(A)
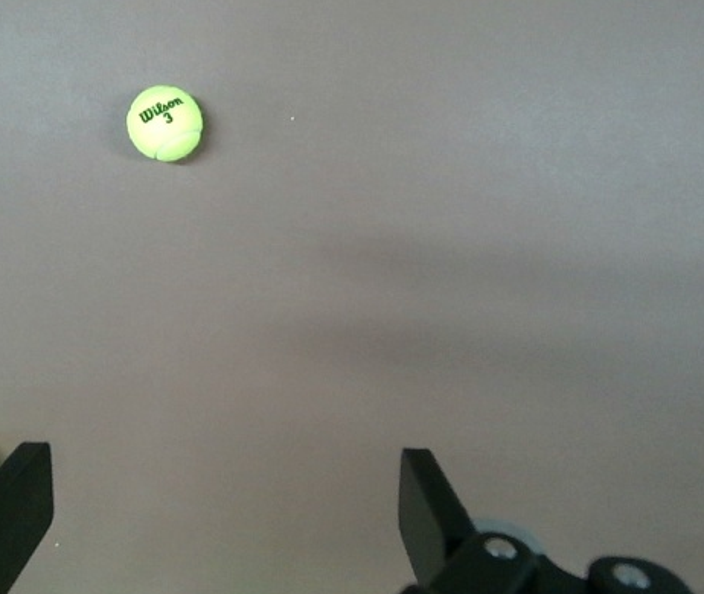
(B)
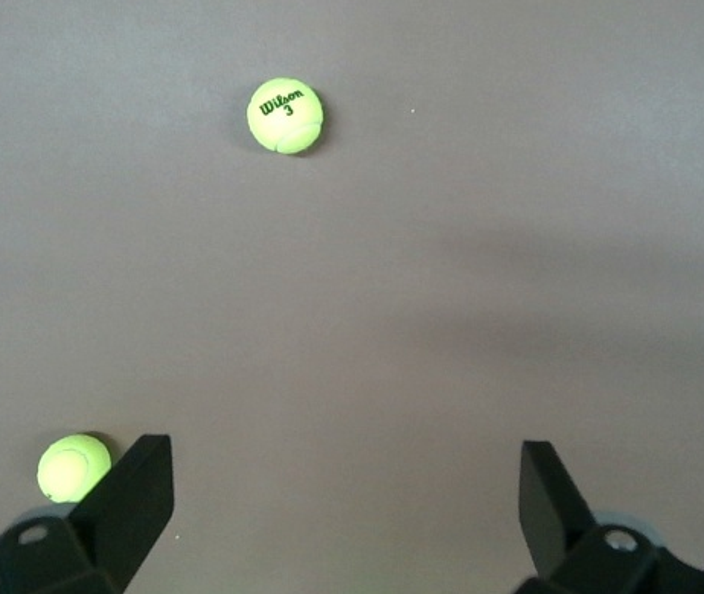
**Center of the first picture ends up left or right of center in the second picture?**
right

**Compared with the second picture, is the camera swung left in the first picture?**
no

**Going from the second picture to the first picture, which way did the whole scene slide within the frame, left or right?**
left

